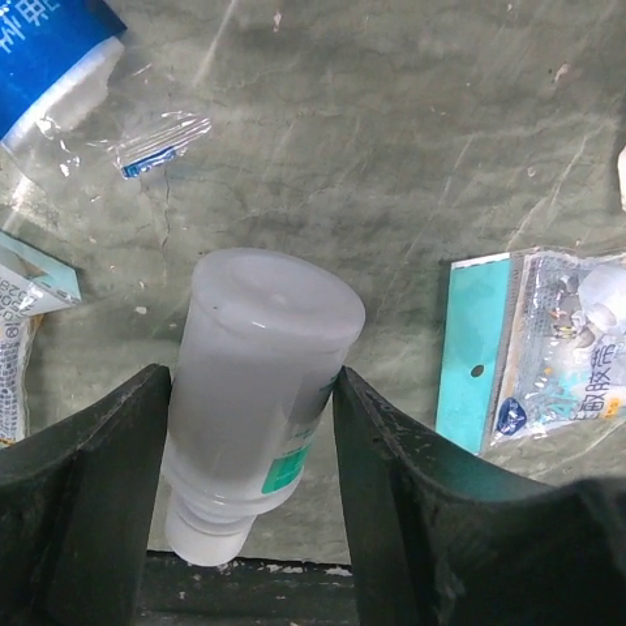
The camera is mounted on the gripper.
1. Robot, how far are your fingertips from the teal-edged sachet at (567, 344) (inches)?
Roughly 3.8in.
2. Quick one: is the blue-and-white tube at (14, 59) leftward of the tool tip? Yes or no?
yes
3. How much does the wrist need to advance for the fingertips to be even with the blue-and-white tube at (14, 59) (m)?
Close to 0.016m.
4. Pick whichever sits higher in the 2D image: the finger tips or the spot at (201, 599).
In the 2D image, the finger tips appear higher than the spot at (201, 599).
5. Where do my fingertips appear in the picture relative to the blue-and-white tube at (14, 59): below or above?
The fingertips appear below the blue-and-white tube at (14, 59) in the picture.
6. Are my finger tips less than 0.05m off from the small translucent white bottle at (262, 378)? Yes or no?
yes
